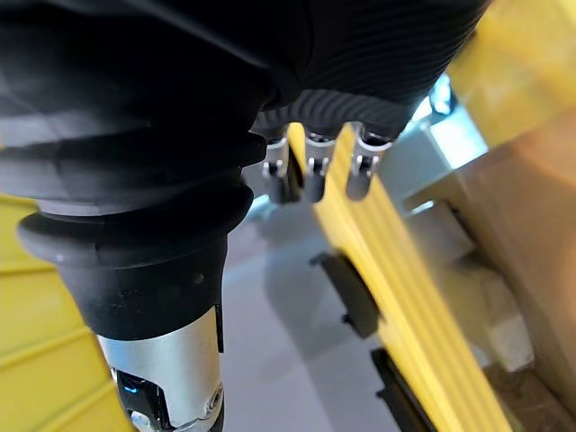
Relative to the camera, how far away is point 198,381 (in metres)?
0.090

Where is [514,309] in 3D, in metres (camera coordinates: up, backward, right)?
(-0.138, -0.457, 0.392)

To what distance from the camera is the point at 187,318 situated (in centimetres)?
7.9

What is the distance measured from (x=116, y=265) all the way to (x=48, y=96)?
33 mm

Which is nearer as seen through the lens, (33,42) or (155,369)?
(33,42)

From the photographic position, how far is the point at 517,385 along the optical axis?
44.3cm

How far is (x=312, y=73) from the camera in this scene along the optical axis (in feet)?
0.257

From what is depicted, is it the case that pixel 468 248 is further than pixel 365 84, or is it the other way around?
pixel 468 248

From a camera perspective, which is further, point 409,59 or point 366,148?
point 366,148

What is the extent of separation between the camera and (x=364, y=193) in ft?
0.607

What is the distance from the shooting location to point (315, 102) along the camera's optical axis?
0.094 metres

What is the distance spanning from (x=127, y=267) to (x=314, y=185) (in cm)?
14.5

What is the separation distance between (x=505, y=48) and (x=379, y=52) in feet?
2.248

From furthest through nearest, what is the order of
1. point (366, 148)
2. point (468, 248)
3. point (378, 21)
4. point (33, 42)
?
point (468, 248), point (366, 148), point (378, 21), point (33, 42)

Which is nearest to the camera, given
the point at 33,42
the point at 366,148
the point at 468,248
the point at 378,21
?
the point at 33,42

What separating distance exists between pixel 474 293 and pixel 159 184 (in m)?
0.534

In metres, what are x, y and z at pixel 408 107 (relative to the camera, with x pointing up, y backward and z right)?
(0.042, -0.096, 0.045)

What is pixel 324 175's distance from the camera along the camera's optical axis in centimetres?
18.0

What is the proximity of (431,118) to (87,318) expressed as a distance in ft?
3.157

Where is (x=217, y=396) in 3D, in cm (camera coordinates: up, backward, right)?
(-6.2, -10.1, -2.3)

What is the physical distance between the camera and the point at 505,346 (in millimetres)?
430

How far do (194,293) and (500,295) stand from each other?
0.553 meters

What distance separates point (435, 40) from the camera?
69 millimetres
